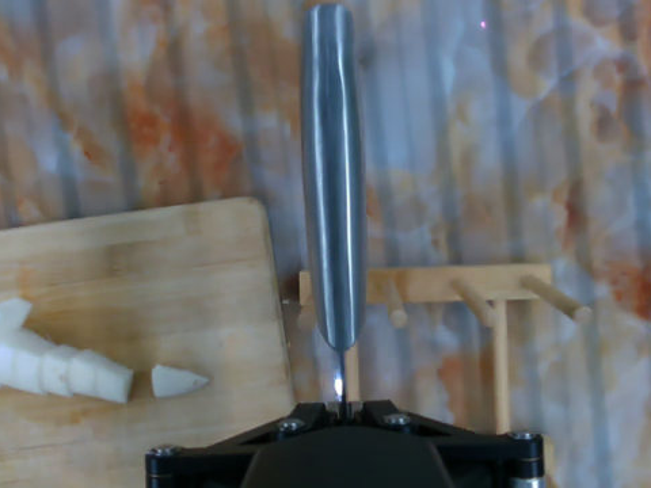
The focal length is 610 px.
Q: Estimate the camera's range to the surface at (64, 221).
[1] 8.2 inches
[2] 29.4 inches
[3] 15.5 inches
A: [3] 15.5 inches
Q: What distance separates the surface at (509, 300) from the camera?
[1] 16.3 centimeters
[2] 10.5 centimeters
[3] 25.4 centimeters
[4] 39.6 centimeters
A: [4] 39.6 centimeters
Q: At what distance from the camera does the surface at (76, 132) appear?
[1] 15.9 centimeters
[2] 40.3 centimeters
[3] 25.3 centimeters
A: [2] 40.3 centimeters
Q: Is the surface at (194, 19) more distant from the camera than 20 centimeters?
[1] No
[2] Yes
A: [2] Yes
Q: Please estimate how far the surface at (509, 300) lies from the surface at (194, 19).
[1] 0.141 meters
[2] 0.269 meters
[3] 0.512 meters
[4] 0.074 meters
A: [2] 0.269 meters
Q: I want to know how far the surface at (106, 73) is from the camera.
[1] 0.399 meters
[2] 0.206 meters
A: [1] 0.399 meters
